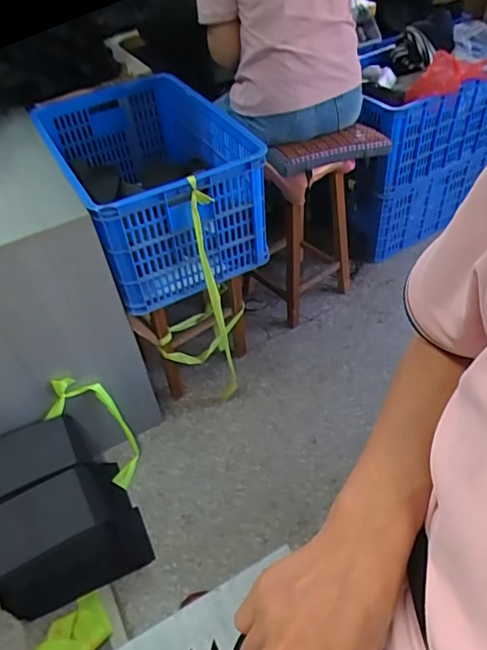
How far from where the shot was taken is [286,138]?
1.340 meters

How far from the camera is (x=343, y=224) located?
173.5 cm

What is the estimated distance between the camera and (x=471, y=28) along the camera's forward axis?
1.870m

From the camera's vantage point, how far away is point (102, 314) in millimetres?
1141

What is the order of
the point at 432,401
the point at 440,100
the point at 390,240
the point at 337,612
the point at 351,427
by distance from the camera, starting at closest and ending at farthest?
the point at 337,612
the point at 432,401
the point at 351,427
the point at 440,100
the point at 390,240

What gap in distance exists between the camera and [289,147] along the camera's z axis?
1303 mm

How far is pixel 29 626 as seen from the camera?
1.160 metres

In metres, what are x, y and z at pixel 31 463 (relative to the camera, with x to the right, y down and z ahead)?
(-0.499, 0.324, 1.202)

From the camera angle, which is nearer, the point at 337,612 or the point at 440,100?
the point at 337,612

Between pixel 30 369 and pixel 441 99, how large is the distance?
1.436 m

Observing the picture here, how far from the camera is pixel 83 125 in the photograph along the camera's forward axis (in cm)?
141.0

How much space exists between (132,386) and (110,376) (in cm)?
9.0

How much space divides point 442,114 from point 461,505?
1710mm

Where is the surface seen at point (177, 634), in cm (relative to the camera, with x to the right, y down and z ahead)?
(-6.4, 29.7, 49.2)

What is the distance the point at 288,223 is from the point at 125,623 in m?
1.120

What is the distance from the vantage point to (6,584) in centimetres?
103.4

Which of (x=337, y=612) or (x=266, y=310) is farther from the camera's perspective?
(x=266, y=310)

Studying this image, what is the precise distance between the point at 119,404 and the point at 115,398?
0.095ft

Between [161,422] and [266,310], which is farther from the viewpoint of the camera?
[266,310]

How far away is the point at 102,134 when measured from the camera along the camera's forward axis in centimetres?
144.0

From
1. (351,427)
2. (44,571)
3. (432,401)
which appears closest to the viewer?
(432,401)

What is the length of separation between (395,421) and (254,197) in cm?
86.9

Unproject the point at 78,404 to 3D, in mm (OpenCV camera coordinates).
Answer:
(-410, 196, 1268)
